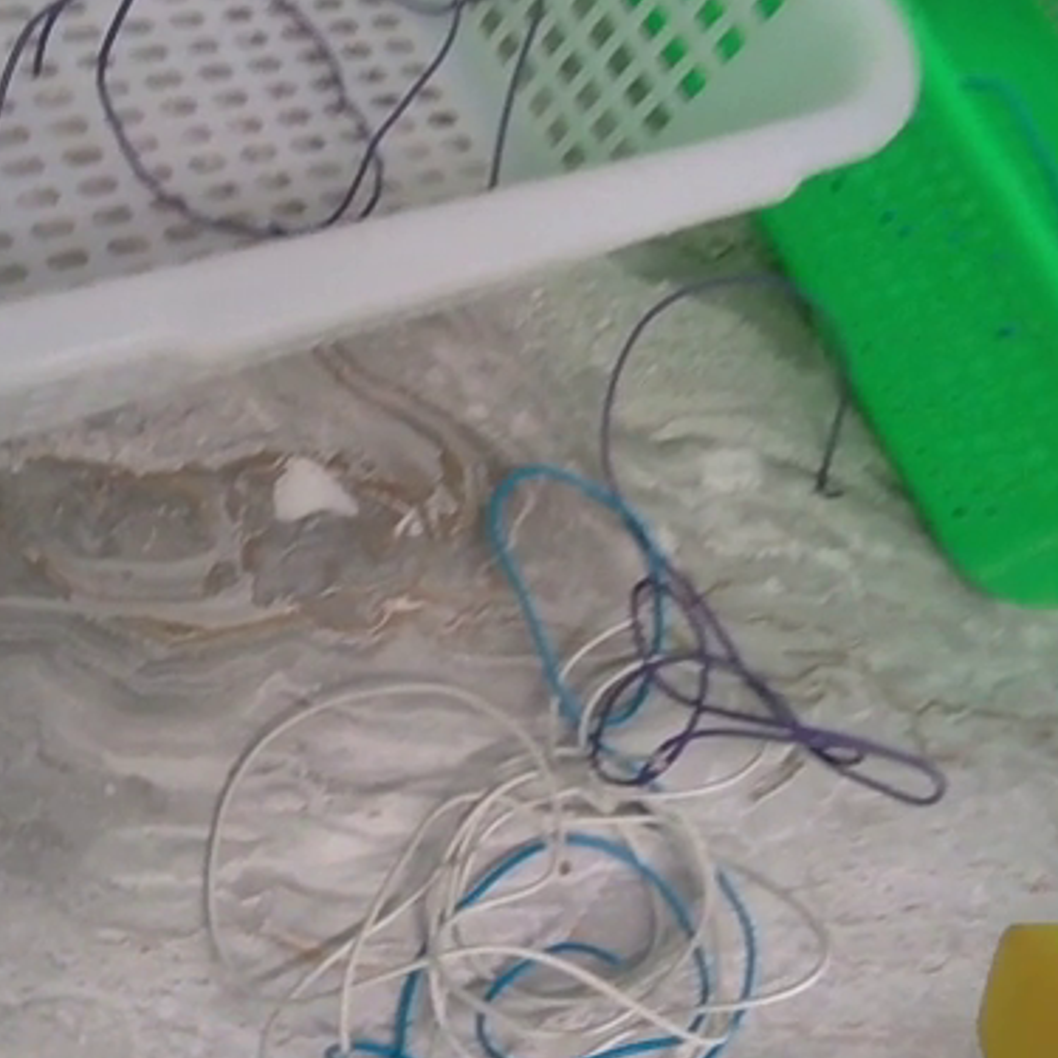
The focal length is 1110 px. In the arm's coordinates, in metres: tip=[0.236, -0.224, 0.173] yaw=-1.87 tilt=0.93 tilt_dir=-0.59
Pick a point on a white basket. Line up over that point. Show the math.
White basket: pixel (723, 55)
Where the gripper would land: (155, 1039)
Error right in the image ≈ 0.109 m
Error up in the image ≈ 0.234 m
Image right, in the arm's axes = (cos(yaw), sin(yaw)) = (cos(-1.87), sin(-1.87)) = (-0.295, -0.956)
Image up, in the arm's axes = (-sin(yaw), cos(yaw)) = (0.956, -0.295)
Move = error right × image right + error up × image up = 0.109 × (-0.295, -0.956) + 0.234 × (0.956, -0.295) = (0.192, -0.173) m
Target = tip + move = (0.236, -0.224) + (0.192, -0.173) = (0.428, -0.397) m
Distance to move = √(0.192² + (-0.173)²) = 0.258 m
Lined up already (within 0.02 m)? 0.258 ≥ 0.02, so no
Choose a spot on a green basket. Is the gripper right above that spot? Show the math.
Green basket: pixel (1056, 280)
Where the gripper would land: (155, 1039)
Error right in the image ≈ 0.178 m
Error up in the image ≈ 0.165 m
Image right, in the arm's axes = (cos(yaw), sin(yaw)) = (cos(-1.87), sin(-1.87)) = (-0.295, -0.956)
Image up, in the arm's axes = (-sin(yaw), cos(yaw)) = (0.956, -0.295)
Move = error right × image right + error up × image up = 0.178 × (-0.295, -0.956) + 0.165 × (0.956, -0.295) = (0.105, -0.219) m
Target = tip + move = (0.236, -0.224) + (0.105, -0.219) = (0.341, -0.443) m
Distance to move = √(0.105² + (-0.219)²) = 0.243 m
Lined up (within 0.02 m)? 0.243 ≥ 0.02, so no
